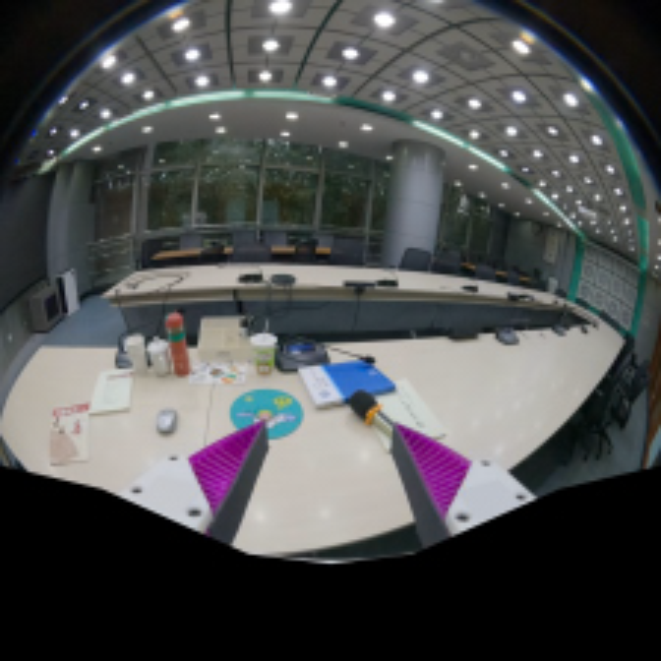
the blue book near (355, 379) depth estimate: 0.89 m
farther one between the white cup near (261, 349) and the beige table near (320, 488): The white cup
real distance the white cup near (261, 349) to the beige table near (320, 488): 0.49 m
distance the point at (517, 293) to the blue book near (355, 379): 3.70 m
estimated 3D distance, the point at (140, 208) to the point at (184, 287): 4.09 m
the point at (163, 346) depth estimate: 0.77 m
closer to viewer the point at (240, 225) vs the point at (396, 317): The point at (396, 317)
